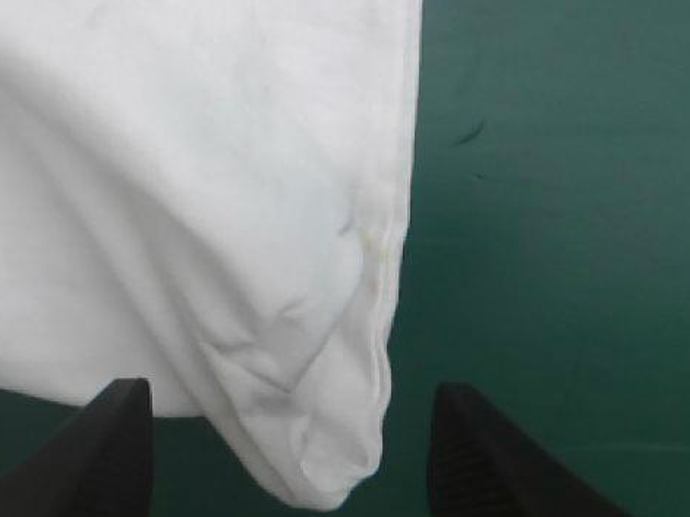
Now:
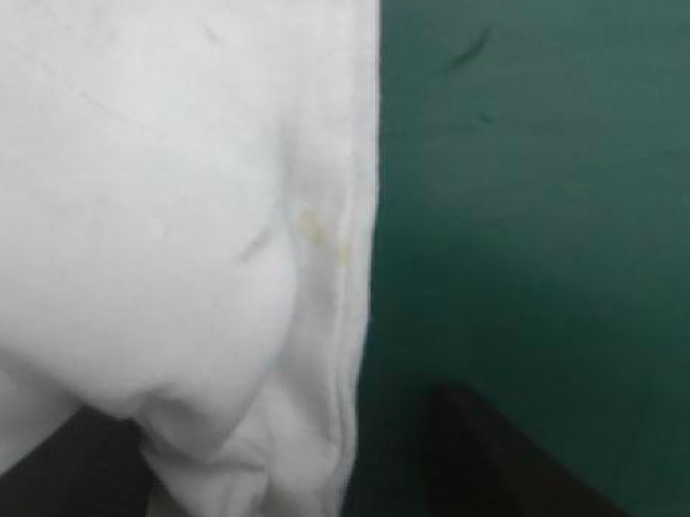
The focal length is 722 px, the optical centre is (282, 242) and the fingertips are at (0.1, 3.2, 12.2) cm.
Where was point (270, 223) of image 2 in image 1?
[350, 220]
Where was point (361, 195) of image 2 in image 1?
[397, 219]
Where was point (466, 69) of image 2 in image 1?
[468, 145]
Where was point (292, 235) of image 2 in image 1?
[358, 234]
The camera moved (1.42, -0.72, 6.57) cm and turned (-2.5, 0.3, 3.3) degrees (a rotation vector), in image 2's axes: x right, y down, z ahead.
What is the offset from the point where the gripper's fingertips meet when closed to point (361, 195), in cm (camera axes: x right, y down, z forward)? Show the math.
Same point in image 1: (397, 219)
Lens distortion: small
Corrected for the turn = (397, 219) rotated by (2.5, -0.3, -3.3) degrees = (391, 181)
Shift in x = 391 - 361 = 30 px
Pixels from centre = 391 - 282 = 109 px
Depth = (focal length × move right - pixels from centre × move ahead) / shift = (722 × 1.42 - 109 × 6.57) / 30 = (1025.24 - 716.13) / 30 = 309.11 / 30 = 10.3 cm
Right of the camera = (x - centre x) × depth / focal length = (361 - 282) × 10.3 / 722 = 1.1 cm
Down from the camera = (y - centre y) × depth / focal length = (195 - 242) × 10.3 / 722 = -0.7 cm
Offset = (right, down, depth) - fingertips = (1.1, -0.7, 10.3) - (0.1, 3.2, 12.2) = (1.0, -3.9, -1.9) cm
Between the fingers? no
